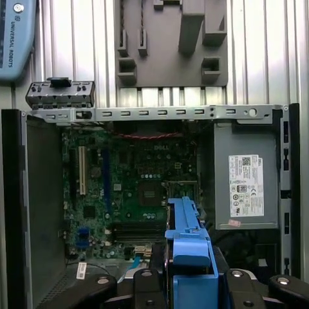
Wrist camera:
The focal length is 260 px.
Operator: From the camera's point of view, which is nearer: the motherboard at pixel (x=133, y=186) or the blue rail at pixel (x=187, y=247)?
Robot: When the motherboard at pixel (x=133, y=186) and the blue rail at pixel (x=187, y=247) are compared by distance to the camera, the closer is the blue rail.
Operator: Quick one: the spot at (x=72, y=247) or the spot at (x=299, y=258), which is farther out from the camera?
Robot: Between the spot at (x=299, y=258) and the spot at (x=72, y=247), the one lying at greater depth is the spot at (x=72, y=247).
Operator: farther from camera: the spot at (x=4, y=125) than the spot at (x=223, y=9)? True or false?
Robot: False.
